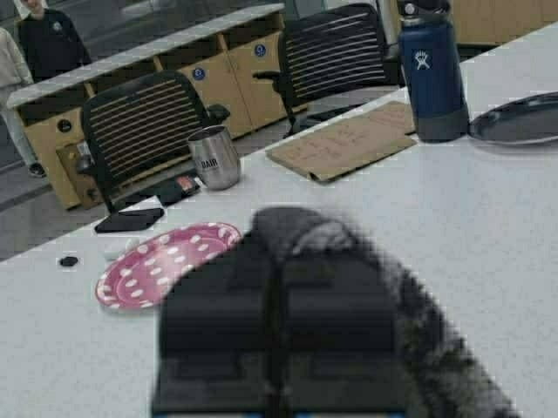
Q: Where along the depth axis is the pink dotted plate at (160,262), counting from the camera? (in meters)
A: 0.795
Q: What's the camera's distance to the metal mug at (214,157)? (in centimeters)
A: 94.9
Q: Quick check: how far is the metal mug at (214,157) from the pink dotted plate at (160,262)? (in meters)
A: 0.229
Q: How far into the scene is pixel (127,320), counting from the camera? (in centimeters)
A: 67.9
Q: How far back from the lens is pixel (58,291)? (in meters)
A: 0.805
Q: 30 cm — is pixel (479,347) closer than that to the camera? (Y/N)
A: N
